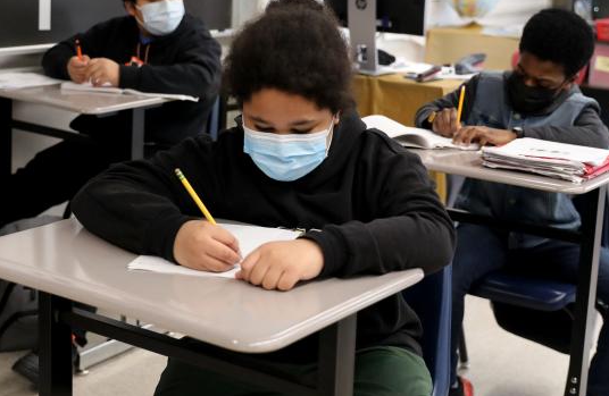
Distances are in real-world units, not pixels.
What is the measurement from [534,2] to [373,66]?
310 cm

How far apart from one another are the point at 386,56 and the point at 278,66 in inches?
112

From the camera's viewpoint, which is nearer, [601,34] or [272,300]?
[272,300]

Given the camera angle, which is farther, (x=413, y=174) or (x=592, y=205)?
(x=592, y=205)

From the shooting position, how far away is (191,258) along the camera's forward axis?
1452mm

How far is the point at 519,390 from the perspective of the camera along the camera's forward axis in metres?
3.02

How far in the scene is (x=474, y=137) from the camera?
2486mm

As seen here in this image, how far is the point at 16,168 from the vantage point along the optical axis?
351 centimetres

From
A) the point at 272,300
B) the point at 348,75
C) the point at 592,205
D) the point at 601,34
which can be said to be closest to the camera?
the point at 272,300

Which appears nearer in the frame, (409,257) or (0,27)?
(409,257)

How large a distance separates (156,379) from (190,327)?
1.69 meters

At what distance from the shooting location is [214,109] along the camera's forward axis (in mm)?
3424

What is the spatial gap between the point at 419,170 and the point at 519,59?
104 centimetres

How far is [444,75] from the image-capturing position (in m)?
4.27

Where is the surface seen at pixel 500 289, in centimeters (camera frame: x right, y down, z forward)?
(45, 21, 247)

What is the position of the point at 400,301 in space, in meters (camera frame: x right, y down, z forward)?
(0.15, 0.16, 1.69)

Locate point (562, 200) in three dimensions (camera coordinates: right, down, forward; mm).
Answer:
(612, 5, 2543)

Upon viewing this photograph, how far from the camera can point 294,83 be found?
62.5 inches

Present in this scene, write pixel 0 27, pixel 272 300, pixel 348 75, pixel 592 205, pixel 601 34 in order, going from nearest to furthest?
1. pixel 272 300
2. pixel 348 75
3. pixel 592 205
4. pixel 0 27
5. pixel 601 34

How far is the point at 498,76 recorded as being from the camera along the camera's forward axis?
8.88 feet

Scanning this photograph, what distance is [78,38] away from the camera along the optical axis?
11.1 ft

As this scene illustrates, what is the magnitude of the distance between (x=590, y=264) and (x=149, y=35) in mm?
1669

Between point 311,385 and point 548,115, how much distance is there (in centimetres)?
140
